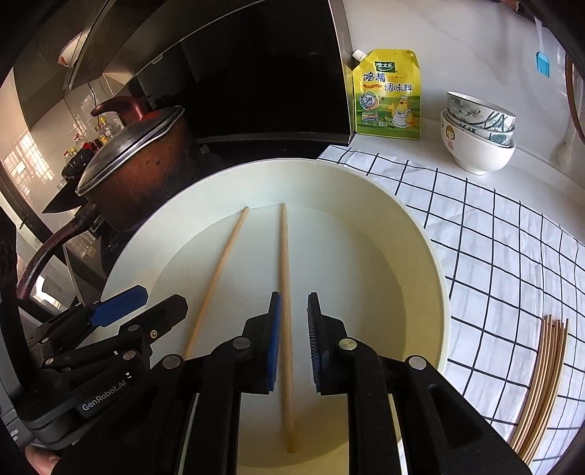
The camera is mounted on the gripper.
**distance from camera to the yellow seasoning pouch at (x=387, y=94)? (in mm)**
300 mm

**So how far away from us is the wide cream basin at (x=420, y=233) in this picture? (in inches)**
5.0 in

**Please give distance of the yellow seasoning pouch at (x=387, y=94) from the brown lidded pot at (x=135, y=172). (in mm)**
400 mm

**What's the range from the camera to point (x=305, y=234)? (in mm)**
219 mm

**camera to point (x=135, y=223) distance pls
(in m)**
0.225 m

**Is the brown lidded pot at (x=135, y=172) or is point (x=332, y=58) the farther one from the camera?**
Point (x=332, y=58)

